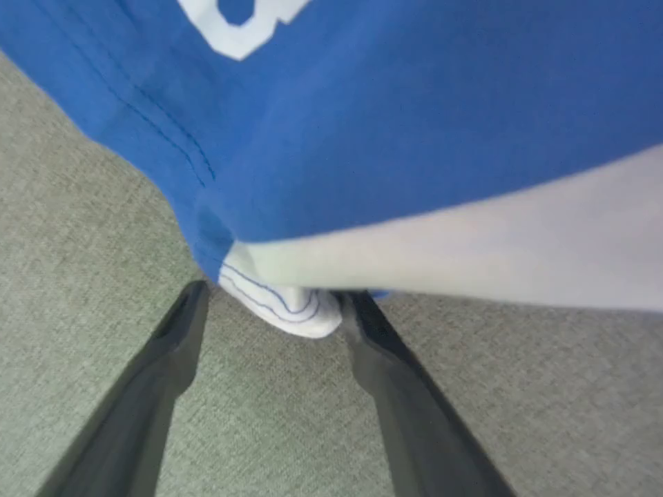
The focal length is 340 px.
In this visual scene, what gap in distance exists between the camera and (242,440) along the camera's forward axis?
11.1 centimetres

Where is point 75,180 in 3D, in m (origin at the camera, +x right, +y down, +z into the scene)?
(-0.087, -0.023, 0.104)

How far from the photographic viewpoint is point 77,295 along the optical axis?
10.9cm

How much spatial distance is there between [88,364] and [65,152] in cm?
7.6

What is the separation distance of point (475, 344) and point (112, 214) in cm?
12.0

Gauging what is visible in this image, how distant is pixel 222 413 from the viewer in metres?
0.110

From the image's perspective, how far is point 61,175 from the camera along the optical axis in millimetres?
104

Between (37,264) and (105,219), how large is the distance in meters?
0.035

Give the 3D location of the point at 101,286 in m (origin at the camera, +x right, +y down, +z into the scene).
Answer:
(-0.079, 0.013, 0.108)

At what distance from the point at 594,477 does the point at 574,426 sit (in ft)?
0.068

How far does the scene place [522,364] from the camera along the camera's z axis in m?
0.103

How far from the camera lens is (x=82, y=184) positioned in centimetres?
10.4

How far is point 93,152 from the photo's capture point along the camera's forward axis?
4.01 inches

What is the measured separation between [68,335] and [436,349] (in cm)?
12.6

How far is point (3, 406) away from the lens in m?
0.119

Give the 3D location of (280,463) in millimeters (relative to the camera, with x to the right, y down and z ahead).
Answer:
(-17, 71, 112)

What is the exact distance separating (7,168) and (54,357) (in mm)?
73

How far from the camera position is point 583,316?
0.100 meters
